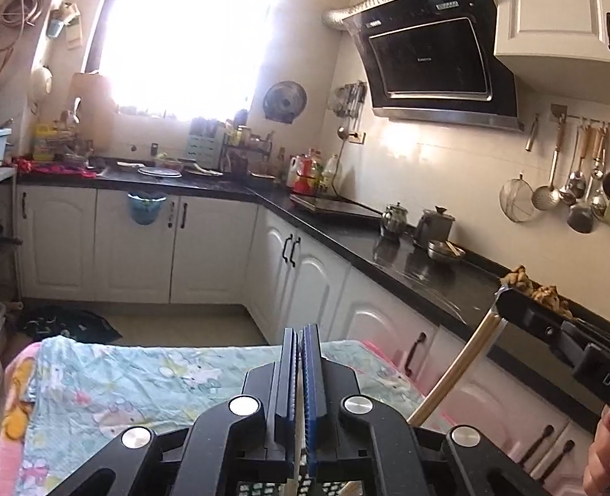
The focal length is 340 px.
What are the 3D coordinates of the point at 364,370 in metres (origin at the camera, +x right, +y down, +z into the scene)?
(0.134, 0.271, 0.721)

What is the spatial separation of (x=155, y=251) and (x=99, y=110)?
0.964 m

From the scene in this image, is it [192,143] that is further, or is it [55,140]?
[192,143]

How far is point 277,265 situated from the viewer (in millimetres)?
1541

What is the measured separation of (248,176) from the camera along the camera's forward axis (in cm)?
198.2

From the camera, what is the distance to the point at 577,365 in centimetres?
12.2

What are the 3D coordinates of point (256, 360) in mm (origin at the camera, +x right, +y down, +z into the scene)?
(-101, 232, 680)

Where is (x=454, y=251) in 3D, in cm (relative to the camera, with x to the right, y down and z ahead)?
(50.7, 0.8, 108.6)

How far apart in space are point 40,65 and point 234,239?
4.995ft

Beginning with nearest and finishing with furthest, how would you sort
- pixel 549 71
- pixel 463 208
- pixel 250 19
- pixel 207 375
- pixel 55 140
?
pixel 207 375 → pixel 549 71 → pixel 463 208 → pixel 55 140 → pixel 250 19

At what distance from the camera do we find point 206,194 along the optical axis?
5.281ft

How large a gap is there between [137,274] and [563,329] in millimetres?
1741

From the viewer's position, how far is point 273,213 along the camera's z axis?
1612mm

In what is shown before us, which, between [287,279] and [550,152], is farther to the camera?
[287,279]

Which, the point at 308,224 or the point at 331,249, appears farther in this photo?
the point at 308,224

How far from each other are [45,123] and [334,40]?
201.3 cm

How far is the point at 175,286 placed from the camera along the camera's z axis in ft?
5.566

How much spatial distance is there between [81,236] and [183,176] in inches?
25.05

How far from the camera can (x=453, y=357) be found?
27.56 inches

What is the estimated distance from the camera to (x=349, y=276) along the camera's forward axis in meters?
1.072

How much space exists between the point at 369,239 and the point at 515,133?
2.379 feet

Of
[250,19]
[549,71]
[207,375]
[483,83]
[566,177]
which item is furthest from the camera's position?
[250,19]

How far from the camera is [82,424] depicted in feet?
1.257
